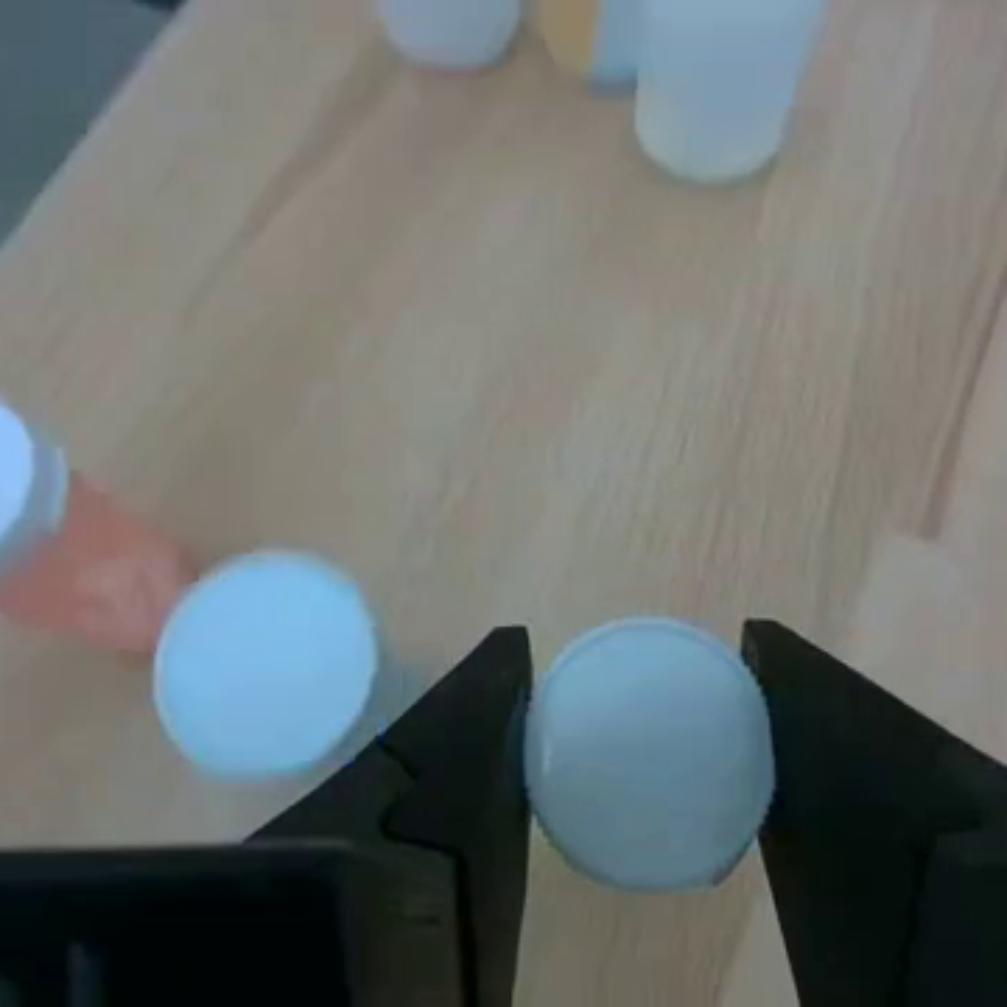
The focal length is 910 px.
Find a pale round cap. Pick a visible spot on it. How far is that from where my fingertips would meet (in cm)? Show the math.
Where the fingertips would meet: at (627, 672), depth ≈ 11.0 cm
Pale round cap: at (650, 767), depth ≈ 8.7 cm
Forward = object depth − fingertip depth = 8.7 − 11.0 = -2.3 cm
Right of the fingertips ≈ 0.0 cm
Down from the fingertips ≈ 0.5 cm
Distance = √(forward² + right² + down²) = √((-2.3)² + 0.0² + 0.5²) = 2.4 cm
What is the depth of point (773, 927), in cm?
15.0
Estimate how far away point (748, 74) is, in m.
0.177
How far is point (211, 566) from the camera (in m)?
0.174
